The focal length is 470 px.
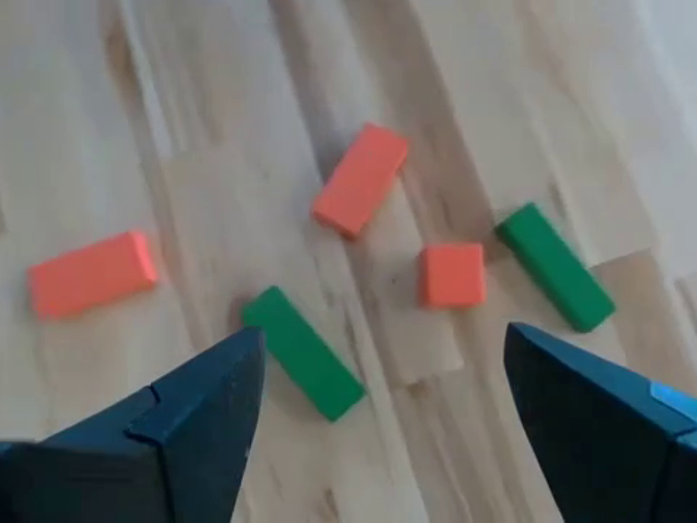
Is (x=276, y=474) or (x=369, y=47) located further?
(x=369, y=47)

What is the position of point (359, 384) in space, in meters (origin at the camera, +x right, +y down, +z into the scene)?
(0.006, 0.064, 0.247)

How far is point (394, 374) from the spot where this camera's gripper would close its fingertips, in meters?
0.160

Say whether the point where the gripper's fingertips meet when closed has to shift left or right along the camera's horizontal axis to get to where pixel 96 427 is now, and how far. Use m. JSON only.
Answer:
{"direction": "left", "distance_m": 0.044}

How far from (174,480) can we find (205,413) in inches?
0.44

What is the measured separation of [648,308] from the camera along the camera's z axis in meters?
0.271

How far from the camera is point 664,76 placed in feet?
0.967

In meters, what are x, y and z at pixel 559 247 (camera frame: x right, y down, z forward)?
(0.117, -0.008, 0.261)

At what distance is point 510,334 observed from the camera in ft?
0.348

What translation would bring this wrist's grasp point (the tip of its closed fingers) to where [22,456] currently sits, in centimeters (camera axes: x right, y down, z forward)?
(-3.6, -0.3, -7.2)

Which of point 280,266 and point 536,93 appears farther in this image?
point 536,93

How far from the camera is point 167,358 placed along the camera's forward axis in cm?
26.1

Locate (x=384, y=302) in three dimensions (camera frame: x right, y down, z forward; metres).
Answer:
(0.020, 0.023, 0.269)

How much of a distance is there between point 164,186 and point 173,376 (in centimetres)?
22.3

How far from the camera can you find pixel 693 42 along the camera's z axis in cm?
29.9

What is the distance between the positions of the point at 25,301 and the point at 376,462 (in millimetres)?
216

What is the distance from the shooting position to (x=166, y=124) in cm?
28.3

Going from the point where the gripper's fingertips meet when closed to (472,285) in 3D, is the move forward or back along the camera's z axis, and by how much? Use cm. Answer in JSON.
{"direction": "forward", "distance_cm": 13.2}

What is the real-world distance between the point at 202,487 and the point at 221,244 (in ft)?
0.693

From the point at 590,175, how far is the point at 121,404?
0.289 meters

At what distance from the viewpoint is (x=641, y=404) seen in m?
0.068

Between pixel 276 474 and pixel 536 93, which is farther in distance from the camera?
pixel 536 93

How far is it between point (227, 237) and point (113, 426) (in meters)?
0.217

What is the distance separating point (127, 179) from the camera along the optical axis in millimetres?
277

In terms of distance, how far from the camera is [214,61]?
291 mm
